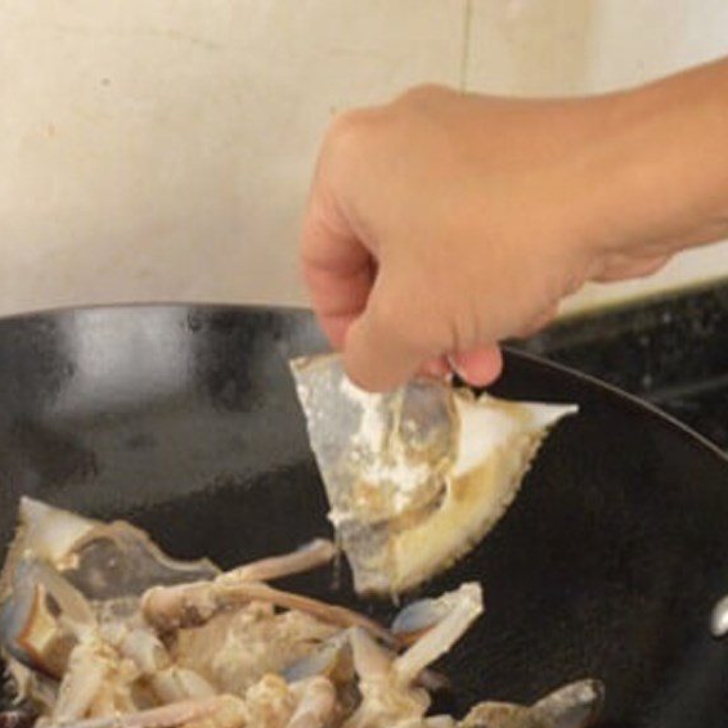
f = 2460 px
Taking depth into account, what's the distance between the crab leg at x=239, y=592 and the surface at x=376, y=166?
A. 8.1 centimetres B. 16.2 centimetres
B
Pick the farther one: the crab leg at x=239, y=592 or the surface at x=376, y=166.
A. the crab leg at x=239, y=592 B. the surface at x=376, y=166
A
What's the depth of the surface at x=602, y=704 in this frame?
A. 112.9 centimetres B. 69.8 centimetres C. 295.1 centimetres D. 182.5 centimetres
B
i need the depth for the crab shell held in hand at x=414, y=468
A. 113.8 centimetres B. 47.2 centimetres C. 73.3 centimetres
C
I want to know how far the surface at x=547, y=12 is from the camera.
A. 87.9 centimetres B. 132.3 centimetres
A
